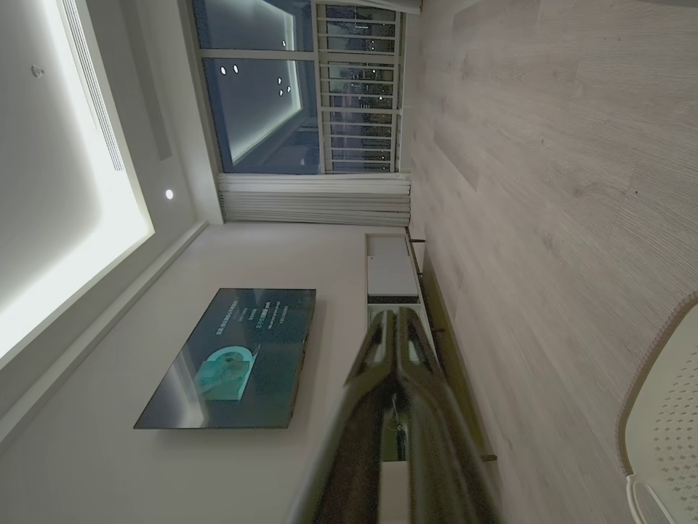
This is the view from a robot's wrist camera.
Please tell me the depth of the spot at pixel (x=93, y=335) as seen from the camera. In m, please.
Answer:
2.705m
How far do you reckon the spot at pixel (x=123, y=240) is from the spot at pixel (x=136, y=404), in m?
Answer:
1.949m
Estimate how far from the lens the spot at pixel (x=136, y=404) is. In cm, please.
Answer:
215.5cm
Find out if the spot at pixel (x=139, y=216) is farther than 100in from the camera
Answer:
yes
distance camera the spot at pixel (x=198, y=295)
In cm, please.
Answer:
313.2cm
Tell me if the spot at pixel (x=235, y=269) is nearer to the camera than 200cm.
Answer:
no
